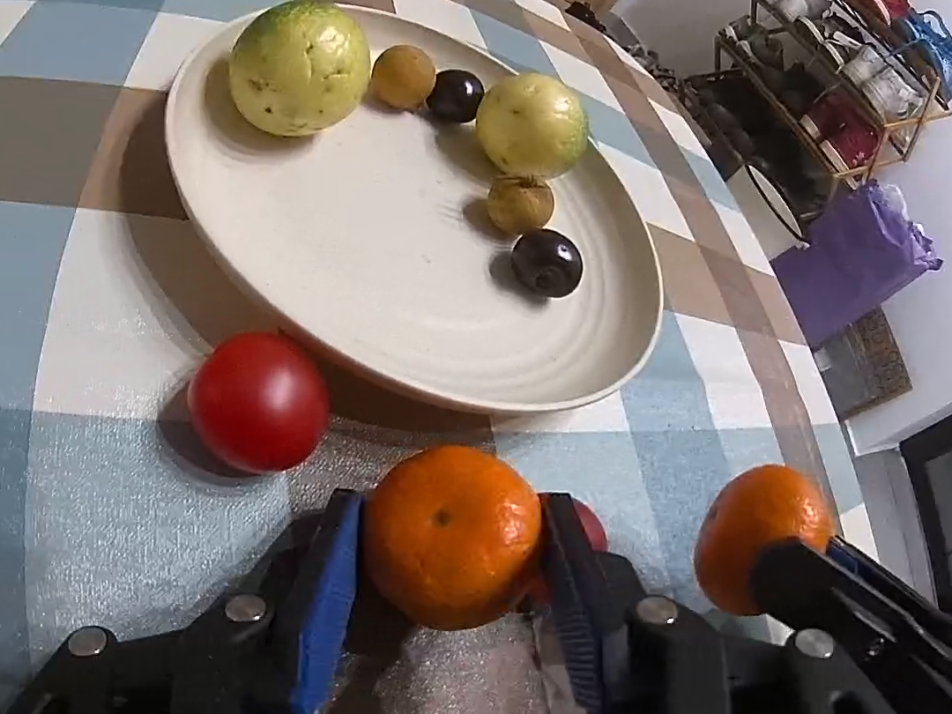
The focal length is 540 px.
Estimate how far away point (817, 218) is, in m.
1.21
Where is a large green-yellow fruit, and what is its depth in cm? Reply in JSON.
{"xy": [297, 65], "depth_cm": 14.2}
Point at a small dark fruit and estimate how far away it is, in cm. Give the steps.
Position in the image: (546, 260)
Opposite edges: (512, 251), (581, 274)
Apparent span = sqrt((581 - 512)^2 + (274 - 251)^2) = 73 px
Actual span ≈ 2.6 cm
Depth = focal length * actual span / apparent span = 540 * 2.6 / 73 = 19.2 cm
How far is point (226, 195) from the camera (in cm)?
14.9
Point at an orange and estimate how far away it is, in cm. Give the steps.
Position in the image: (454, 519)
Opposite edges: (364, 516), (533, 557)
Apparent span = sqrt((533 - 364)^2 + (557 - 516)^2) = 174 px
Actual span ≈ 3.6 cm
Depth = focal length * actual span / apparent span = 540 * 3.6 / 174 = 11.2 cm
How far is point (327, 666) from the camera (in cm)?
7.7
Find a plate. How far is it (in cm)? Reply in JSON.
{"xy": [356, 228], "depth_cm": 17.5}
